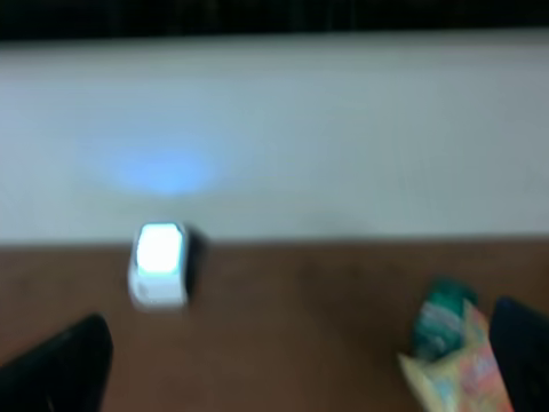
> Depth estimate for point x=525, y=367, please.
approximately 7.9 cm
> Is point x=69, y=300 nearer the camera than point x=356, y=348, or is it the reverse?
point x=356, y=348
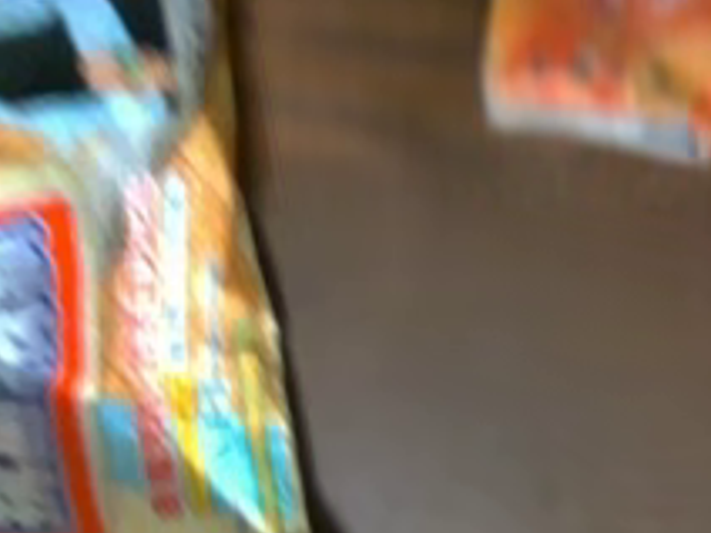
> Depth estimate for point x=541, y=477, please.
approximately 25.6 cm
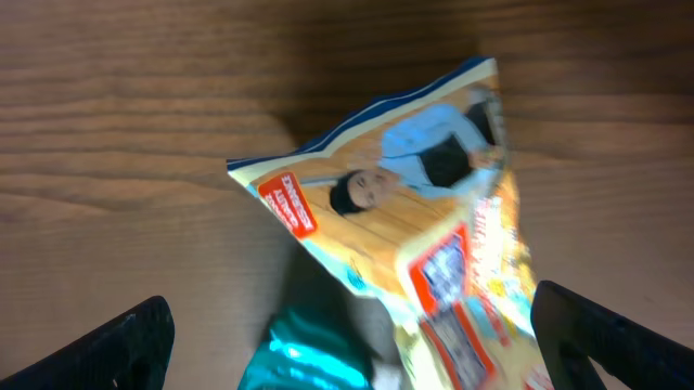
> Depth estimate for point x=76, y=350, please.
approximately 6.6 cm
